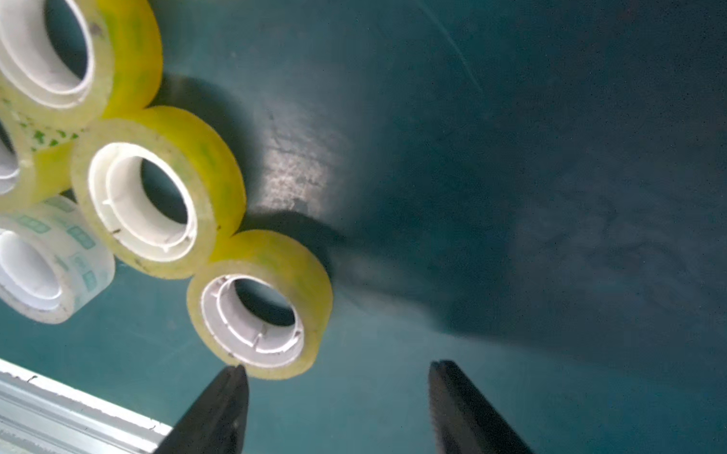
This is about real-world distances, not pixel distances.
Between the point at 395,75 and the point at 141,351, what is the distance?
0.519 ft

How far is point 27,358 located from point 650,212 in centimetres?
27.8

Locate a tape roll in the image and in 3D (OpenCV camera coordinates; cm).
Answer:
[305, 281], at (-1.8, 1.5, 9.9)

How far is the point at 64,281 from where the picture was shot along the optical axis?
109 millimetres

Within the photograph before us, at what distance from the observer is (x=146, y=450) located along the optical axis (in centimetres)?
17.9

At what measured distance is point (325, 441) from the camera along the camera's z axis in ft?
0.491

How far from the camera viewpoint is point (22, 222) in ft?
0.327

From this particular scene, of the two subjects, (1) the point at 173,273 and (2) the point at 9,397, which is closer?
(1) the point at 173,273

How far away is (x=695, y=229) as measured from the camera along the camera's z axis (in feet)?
0.297

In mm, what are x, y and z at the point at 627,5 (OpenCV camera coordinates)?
(55, -44, 73)

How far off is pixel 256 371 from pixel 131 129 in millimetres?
82

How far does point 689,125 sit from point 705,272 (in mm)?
38

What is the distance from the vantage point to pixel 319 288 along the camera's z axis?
0.103 metres

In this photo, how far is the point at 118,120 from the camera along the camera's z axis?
0.081 metres

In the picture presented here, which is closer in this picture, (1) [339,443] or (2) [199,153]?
(2) [199,153]

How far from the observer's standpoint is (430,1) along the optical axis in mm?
75

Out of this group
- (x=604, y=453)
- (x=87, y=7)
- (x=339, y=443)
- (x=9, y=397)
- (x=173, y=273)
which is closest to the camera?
(x=87, y=7)

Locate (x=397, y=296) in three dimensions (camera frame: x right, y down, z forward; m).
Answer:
(0.010, 0.021, 0.111)
